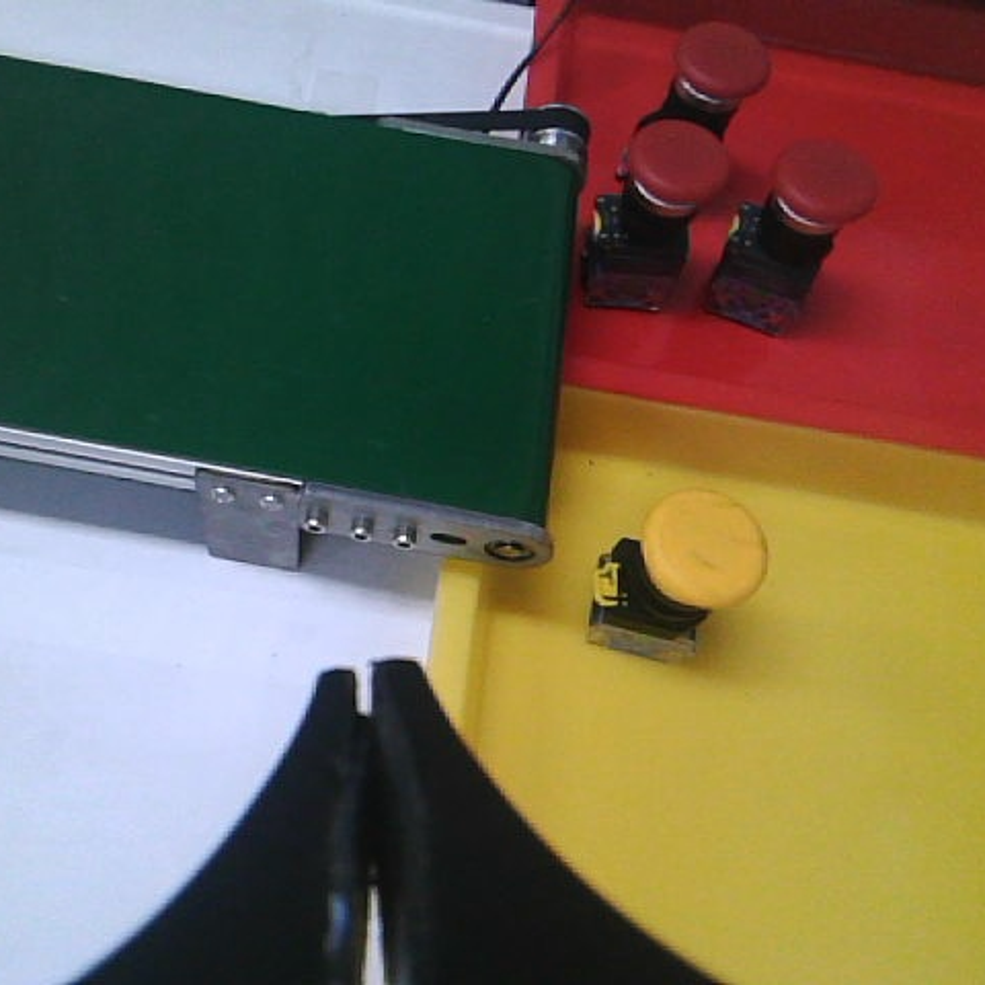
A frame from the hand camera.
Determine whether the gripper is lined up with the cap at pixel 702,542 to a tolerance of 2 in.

No.

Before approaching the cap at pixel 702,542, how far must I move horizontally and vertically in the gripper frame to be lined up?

Right: 3.8 in, down: 2.2 in.

